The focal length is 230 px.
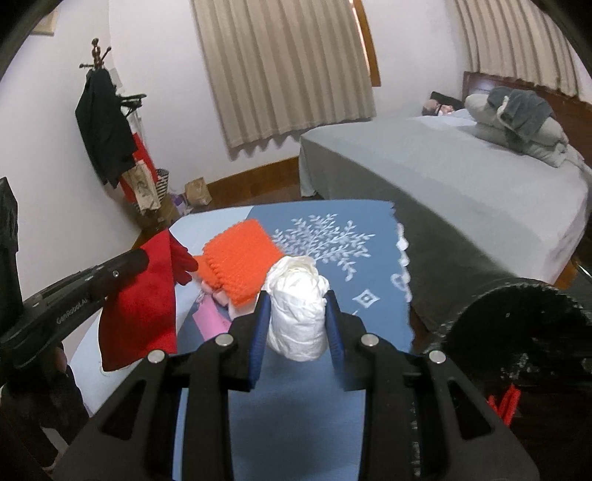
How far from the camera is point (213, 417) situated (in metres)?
0.042

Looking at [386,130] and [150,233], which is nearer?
[386,130]

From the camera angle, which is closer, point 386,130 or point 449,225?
point 449,225

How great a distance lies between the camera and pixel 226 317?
0.305 m

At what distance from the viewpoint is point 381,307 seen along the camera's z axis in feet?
0.875

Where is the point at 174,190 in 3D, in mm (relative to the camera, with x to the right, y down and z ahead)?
(-1264, -538, 2028)

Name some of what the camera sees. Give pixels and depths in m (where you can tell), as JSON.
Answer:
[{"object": "black round bin", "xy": [518, 333]}, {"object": "orange textured cloth", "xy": [241, 255], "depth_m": 0.305}, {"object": "crumpled white paper wad", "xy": [296, 311], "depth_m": 0.107}]

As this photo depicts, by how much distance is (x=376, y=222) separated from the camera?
16.30 inches

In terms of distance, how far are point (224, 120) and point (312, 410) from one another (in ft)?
7.017

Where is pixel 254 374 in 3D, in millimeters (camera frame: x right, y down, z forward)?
(-15, 45, 68)

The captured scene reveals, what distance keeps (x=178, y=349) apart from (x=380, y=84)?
8.897ft

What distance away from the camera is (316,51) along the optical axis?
1544mm

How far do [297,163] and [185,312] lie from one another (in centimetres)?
206.8

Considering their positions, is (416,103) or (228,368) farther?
(416,103)

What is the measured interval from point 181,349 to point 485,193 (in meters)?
0.794

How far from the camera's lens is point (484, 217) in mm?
416

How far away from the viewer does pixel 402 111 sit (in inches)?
84.05

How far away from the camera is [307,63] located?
1610 mm
